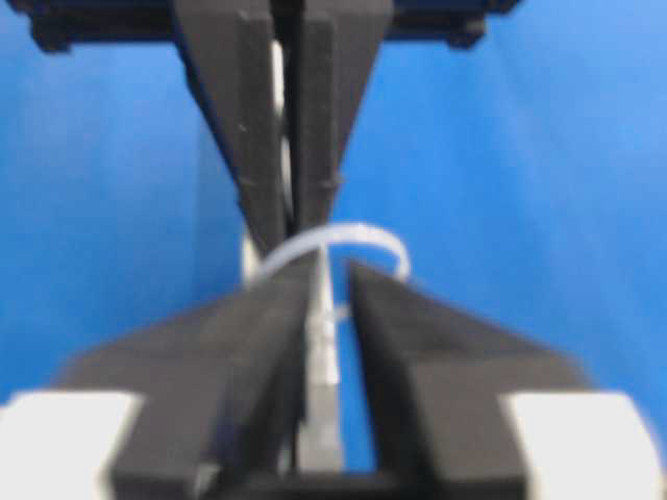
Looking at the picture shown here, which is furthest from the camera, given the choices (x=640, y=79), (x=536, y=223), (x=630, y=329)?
(x=640, y=79)

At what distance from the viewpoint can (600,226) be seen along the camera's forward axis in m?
0.274

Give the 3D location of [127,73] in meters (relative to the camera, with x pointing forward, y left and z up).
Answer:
(0.324, 0.095, 0.084)

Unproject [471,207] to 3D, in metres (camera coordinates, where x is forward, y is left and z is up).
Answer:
(0.279, -0.063, 0.016)

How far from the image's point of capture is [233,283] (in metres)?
0.259

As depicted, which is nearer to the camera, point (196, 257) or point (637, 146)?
point (196, 257)

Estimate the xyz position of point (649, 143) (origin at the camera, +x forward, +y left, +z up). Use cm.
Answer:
(30.2, -15.0, 4.7)

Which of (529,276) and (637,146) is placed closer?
(529,276)

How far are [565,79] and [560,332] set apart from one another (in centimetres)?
14.4

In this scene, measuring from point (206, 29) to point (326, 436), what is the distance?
117 millimetres

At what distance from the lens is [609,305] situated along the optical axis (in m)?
0.252

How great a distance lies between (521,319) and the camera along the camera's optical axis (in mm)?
248

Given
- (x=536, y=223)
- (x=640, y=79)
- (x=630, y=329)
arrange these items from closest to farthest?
(x=630, y=329) < (x=536, y=223) < (x=640, y=79)

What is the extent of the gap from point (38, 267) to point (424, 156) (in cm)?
16.8

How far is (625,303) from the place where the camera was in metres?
0.252

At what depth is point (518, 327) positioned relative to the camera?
0.246 meters

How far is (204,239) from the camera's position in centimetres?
27.1

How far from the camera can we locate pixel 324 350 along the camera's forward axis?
0.208m

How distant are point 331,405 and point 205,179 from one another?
0.131 meters

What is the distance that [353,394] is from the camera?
230 mm

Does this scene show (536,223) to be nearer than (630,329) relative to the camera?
No

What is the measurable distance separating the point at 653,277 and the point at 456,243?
0.077 metres

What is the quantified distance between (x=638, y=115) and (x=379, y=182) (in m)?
0.132
